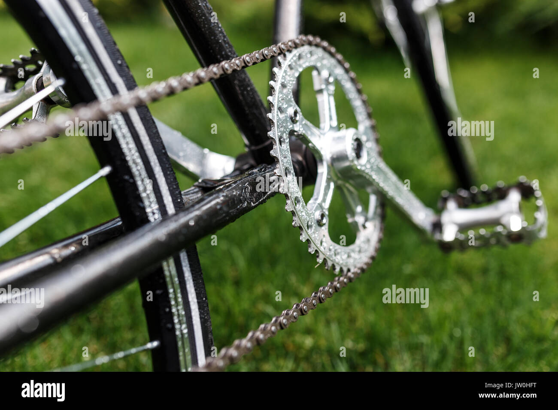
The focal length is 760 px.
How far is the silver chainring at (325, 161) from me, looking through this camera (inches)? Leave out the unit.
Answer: 23.9
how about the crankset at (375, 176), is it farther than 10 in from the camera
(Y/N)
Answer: Y
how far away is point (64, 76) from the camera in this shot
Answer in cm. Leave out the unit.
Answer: 49.4
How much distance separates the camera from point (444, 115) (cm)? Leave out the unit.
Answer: 96.6
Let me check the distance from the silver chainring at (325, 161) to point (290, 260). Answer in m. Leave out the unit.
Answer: 0.353
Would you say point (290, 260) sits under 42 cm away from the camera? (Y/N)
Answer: N
